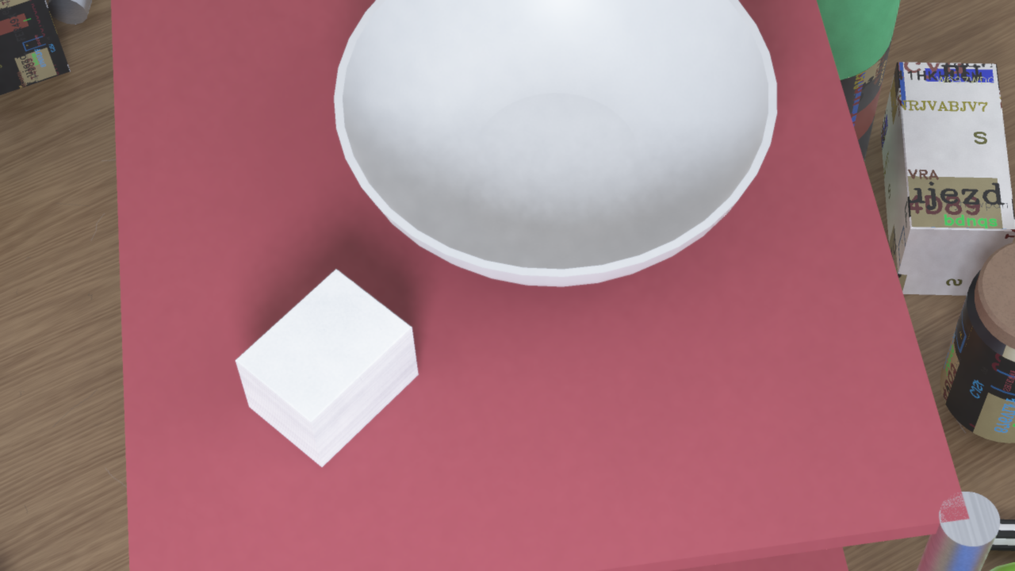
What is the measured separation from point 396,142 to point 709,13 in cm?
12.7

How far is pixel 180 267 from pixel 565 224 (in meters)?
0.143

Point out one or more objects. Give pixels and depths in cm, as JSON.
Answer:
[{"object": "bowl", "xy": [555, 128], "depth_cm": 72.4}, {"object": "block", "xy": [328, 366], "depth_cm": 63.7}]

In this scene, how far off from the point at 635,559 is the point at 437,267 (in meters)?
0.136

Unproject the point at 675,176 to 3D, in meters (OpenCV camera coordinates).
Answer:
(0.063, -0.041, 0.708)

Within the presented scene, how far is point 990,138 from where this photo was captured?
1.132 meters

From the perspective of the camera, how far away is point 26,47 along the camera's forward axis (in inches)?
48.67

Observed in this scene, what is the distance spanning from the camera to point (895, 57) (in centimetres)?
125.9

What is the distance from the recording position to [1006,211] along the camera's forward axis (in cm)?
110.3

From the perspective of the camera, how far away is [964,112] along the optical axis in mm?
1143

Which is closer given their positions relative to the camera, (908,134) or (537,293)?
(537,293)

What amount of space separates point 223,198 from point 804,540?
0.827 ft

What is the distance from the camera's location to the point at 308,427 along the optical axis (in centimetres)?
63.2

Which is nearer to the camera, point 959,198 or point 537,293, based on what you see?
point 537,293

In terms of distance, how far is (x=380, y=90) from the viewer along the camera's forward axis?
2.324 ft

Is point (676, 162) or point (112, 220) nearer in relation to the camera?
point (676, 162)

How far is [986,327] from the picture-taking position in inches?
40.62

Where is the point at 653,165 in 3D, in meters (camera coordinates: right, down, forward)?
(0.055, -0.045, 0.713)
